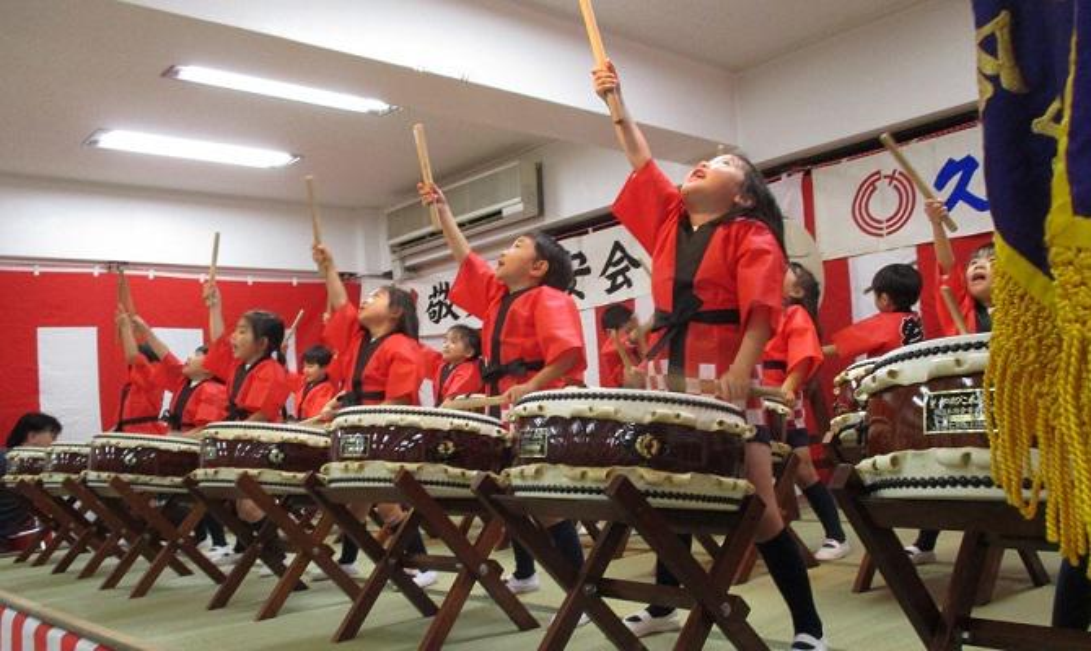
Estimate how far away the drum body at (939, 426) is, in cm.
123.0
